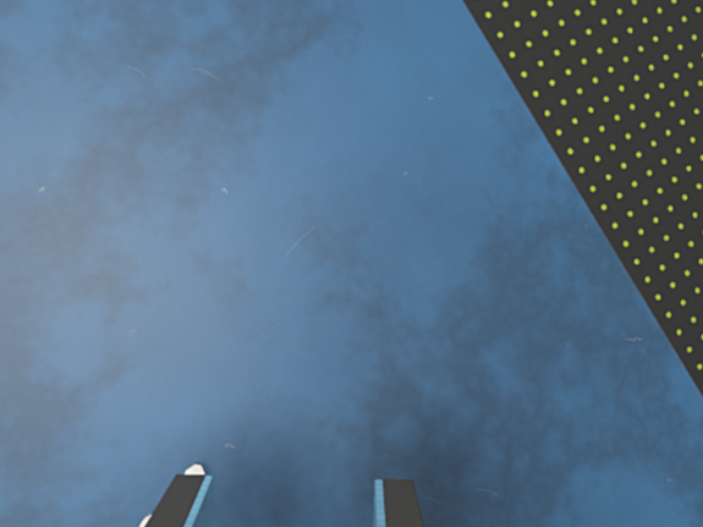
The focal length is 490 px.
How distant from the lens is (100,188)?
0.186 metres

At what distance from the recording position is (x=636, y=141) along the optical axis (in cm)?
101.0

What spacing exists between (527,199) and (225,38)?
0.146 meters

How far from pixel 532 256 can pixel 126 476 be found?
0.627 ft

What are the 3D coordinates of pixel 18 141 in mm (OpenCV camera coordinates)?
(-122, -45, 181)

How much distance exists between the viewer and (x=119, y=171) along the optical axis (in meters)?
0.188

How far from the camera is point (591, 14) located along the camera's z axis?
3.285ft

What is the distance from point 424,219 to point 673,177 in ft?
3.430

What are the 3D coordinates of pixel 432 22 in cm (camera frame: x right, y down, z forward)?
(3.6, -10.6, 21.8)

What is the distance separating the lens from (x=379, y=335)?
0.206 m

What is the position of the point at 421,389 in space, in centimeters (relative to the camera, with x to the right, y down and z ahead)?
(3.0, 5.4, 20.9)

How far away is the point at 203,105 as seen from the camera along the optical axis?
19.5 cm

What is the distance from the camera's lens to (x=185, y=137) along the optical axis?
19.3 cm

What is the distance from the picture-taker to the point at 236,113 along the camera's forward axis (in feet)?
0.649

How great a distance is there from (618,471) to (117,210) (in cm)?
24.7

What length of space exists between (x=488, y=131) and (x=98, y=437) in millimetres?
203

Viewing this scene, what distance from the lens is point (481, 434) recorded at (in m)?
0.213

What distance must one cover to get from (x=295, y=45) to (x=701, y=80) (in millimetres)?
1182
